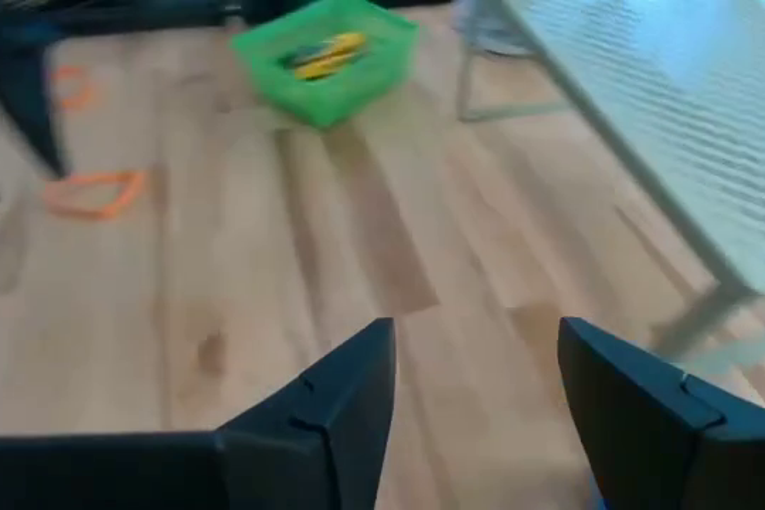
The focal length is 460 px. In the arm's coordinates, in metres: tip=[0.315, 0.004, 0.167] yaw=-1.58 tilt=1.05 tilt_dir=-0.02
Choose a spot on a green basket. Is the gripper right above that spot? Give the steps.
Green basket: pixel (325, 99)
Where the gripper would land: (454, 501)
Offset right in the image ≈ -0.114 m
Offset up in the image ≈ 0.316 m
Image right, in the arm's axes = (cos(yaw), sin(yaw)) = (cos(-1.58), sin(-1.58)) = (-0.009, -1.000)
Image up, in the arm's axes = (-sin(yaw), cos(yaw)) = (1.000, -0.009)
Move = offset right × image right + offset up × image up = -0.114 × (-0.009, -1.000) + 0.316 × (1.000, -0.009) = (0.317, 0.111) m
Goal = tip + move = (0.315, 0.004) + (0.317, 0.111) = (0.632, 0.115) m
Length of the move = √(0.317² + 0.111²) = 0.336 m
Lined up (within 0.02 m)? 0.336 ≥ 0.02, so no
